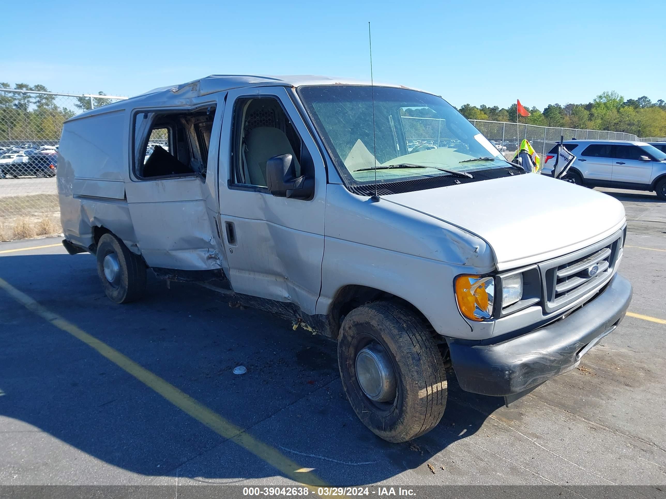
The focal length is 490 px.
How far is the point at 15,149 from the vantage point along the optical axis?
11.7 metres

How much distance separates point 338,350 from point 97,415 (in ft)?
6.02

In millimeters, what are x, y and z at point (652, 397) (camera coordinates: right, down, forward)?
(2352, 1089, 3633)

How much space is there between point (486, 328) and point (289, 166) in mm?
1615

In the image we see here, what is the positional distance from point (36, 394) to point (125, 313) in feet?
6.16

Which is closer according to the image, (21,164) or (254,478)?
(254,478)

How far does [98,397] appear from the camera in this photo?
3.87 metres

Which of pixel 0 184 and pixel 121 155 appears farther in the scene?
pixel 0 184

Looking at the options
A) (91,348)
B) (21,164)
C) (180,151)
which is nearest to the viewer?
(91,348)

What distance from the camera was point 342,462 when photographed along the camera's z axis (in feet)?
9.89

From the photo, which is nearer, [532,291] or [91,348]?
[532,291]

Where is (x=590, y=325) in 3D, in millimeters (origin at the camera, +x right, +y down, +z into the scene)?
(1578, 465, 3025)

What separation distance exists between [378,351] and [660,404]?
2171 millimetres

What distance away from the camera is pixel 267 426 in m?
3.41

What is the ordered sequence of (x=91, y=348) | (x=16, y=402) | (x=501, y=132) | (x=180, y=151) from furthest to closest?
1. (x=501, y=132)
2. (x=180, y=151)
3. (x=91, y=348)
4. (x=16, y=402)

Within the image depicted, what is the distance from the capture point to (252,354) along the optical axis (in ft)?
14.9

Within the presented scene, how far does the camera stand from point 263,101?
13.2ft

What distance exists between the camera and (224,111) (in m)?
4.12

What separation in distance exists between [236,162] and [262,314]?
2.05 meters

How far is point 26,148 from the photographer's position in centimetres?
1162

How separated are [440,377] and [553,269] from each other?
90 cm

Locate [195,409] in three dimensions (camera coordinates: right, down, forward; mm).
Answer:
(-1014, 1185, 3652)

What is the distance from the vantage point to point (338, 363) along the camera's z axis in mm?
4023
